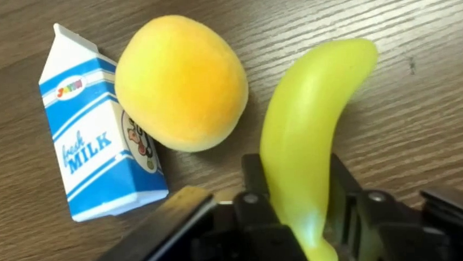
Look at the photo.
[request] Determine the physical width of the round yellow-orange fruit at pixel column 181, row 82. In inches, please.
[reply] 2.5 inches
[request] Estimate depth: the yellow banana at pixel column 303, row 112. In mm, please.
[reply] 160 millimeters
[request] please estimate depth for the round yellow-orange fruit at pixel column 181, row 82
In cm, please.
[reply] 17.4 centimeters
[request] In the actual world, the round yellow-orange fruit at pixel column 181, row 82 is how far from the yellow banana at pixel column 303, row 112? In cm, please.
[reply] 5.5 centimeters
